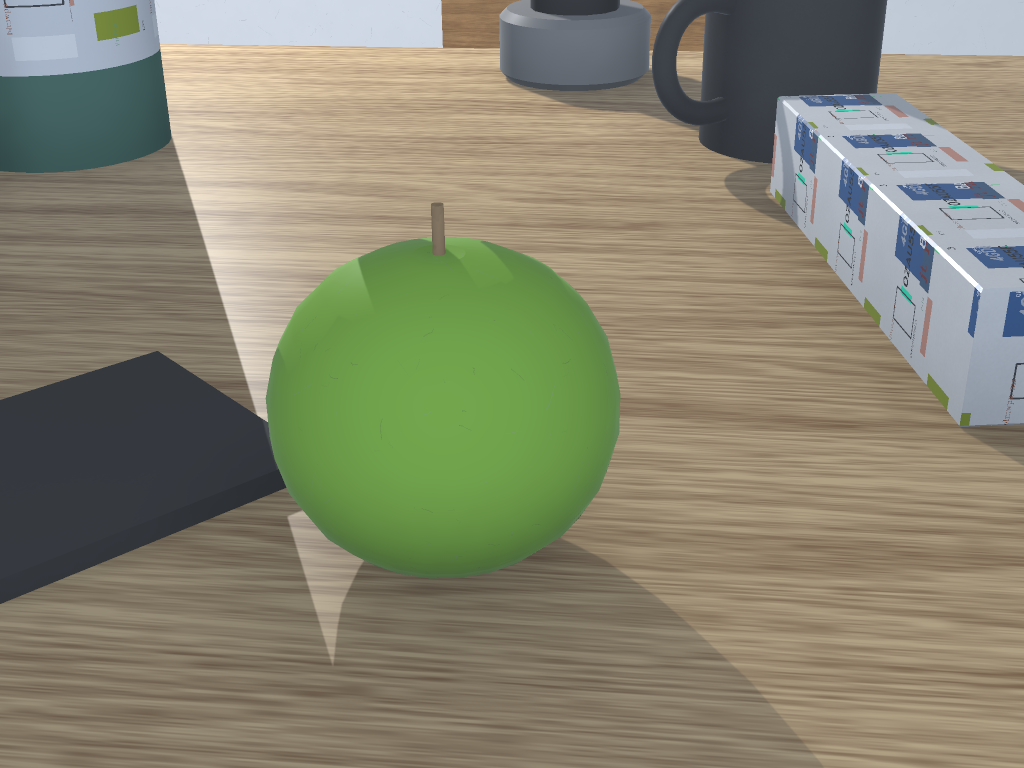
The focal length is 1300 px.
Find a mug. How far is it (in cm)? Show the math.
Position in the image: (766, 63)
Edges: (654, 82), (877, 82)
Span in the image = 877 - 654 = 223 px
Real span ≈ 9.6 cm
Depth = focal length * real span / span in the image = 1300 * 9.6 / 223 = 56.0 cm
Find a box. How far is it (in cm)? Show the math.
Position in the image: (914, 240)
Edges: (856, 296), (1007, 174)
Span in the image = sqrt((1007 - 856)^2 + (296 - 174)^2) = 194 px
Real span ≈ 5.8 cm
Depth = focal length * real span / span in the image = 1300 * 5.8 / 194 = 38.9 cm
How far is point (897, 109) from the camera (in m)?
0.468
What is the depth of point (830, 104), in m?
0.476
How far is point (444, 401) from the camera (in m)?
0.237
